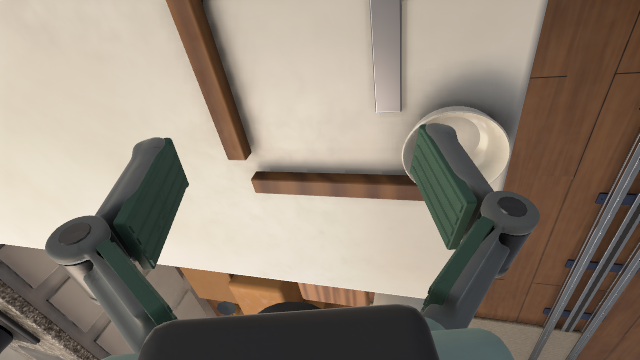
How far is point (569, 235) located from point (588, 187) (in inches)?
11.81

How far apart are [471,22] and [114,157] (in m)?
0.563

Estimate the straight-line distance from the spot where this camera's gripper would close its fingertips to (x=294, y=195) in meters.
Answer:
0.372

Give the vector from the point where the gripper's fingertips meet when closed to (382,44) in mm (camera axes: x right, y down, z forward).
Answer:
(72, -127, 195)

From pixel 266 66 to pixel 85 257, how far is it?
334 mm

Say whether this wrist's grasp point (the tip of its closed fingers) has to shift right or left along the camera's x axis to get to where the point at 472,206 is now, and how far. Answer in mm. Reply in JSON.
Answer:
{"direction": "right", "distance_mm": 55}

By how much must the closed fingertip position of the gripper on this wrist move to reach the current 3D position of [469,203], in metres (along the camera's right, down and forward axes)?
(0.053, 0.018, -0.039)

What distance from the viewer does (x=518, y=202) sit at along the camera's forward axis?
0.308ft

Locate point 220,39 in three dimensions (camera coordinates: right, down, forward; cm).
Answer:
(-11.5, -16.2, 37.5)

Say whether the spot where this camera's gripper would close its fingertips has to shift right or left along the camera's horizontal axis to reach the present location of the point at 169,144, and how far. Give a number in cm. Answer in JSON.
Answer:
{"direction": "left", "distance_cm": 4.8}

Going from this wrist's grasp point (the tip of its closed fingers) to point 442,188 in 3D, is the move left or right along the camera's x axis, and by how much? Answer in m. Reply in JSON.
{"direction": "right", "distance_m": 0.051}

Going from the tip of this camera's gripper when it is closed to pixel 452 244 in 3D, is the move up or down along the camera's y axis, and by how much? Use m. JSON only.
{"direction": "down", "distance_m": 0.033}

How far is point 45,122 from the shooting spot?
1.779 ft

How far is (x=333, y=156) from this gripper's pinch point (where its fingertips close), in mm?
306

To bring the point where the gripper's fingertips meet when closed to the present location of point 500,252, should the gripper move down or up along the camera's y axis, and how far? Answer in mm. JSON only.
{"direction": "down", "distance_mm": 31}

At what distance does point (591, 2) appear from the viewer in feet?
3.317

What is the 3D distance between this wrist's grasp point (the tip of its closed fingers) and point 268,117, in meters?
0.305

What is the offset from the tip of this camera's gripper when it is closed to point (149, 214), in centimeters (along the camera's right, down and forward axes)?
(-4.7, 2.2, -3.0)

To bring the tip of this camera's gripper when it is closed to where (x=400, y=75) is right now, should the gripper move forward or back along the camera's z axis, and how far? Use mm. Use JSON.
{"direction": "forward", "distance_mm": 210}

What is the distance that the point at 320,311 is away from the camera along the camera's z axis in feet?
0.120
